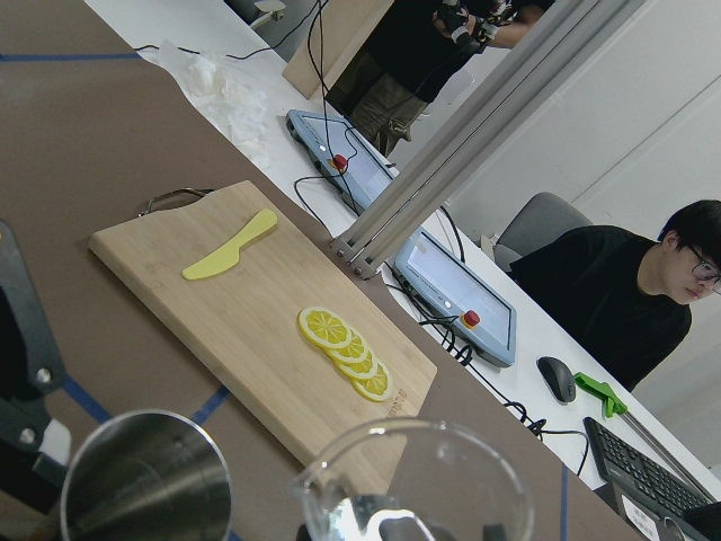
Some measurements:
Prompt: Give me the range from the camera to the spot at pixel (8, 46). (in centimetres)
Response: about 54.6 cm

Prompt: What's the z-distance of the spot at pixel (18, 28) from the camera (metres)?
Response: about 0.576 m

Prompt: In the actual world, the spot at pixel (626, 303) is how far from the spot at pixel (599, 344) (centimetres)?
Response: about 13.9 cm

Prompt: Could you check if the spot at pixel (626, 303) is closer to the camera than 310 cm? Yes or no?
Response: yes

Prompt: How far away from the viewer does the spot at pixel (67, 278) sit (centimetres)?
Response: about 41.2 cm

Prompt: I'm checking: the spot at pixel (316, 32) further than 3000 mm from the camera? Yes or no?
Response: no

